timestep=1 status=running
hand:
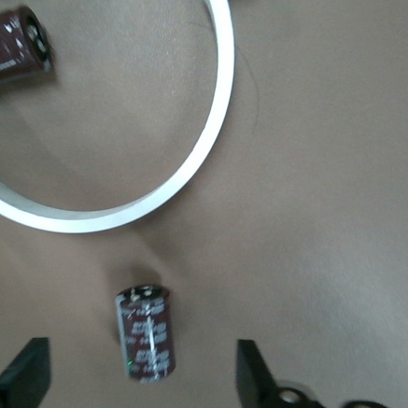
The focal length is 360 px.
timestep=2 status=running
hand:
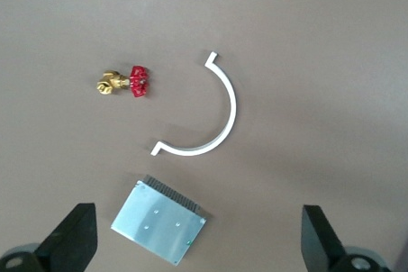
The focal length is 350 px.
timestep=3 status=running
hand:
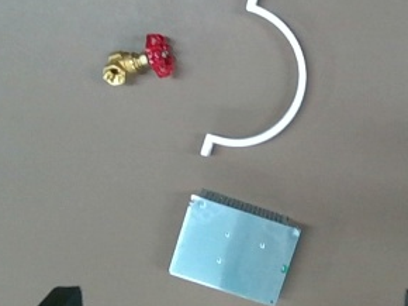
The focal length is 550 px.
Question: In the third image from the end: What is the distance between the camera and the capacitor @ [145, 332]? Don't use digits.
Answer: nineteen centimetres

